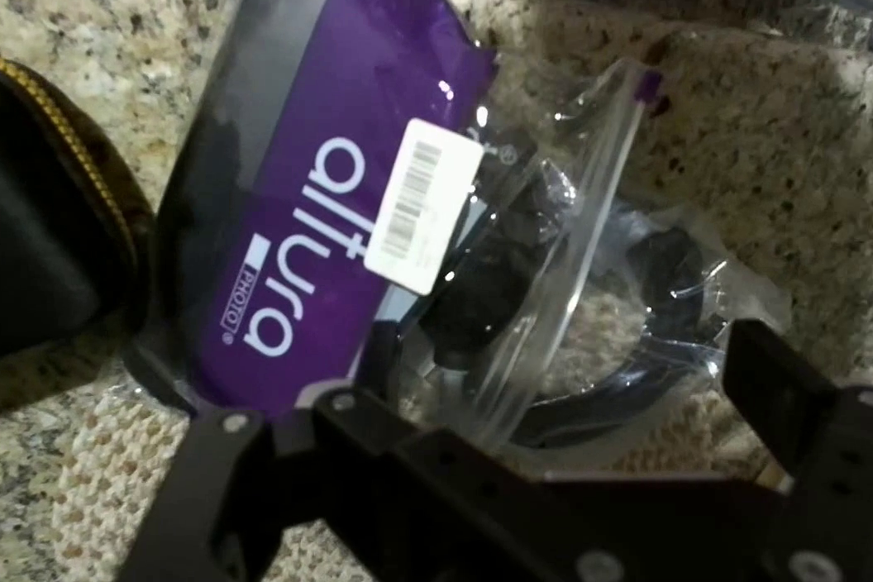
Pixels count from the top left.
1. How wide is the white barcode label seen at column 437, row 159, for grasping purposes? Reply in plain English.
The white barcode label seen at column 437, row 159 is approximately 2.5 cm in width.
2. how long the white barcode label seen at column 437, row 159 in real life
Reply in plain English.
The estimated length of the white barcode label seen at column 437, row 159 is 5.1 cm.
3. How far is the black case seen at column 37, row 217 located from the white barcode label seen at column 437, row 159? Reply in plain English.
Measured point to point, the black case seen at column 37, row 217 and the white barcode label seen at column 437, row 159 are 12.8 cm apart.
4. How far from the camera would you say the white barcode label seen at column 437, row 159 is? Reply in plain English.
From the viewpoint of this photo, the white barcode label seen at column 437, row 159 is 18.8 cm away.
5. Can you tell how far the black case seen at column 37, row 217 is from the camera? Reply in plain English.
The distance between the lens and the black case seen at column 37, row 217 is 19.2 cm.
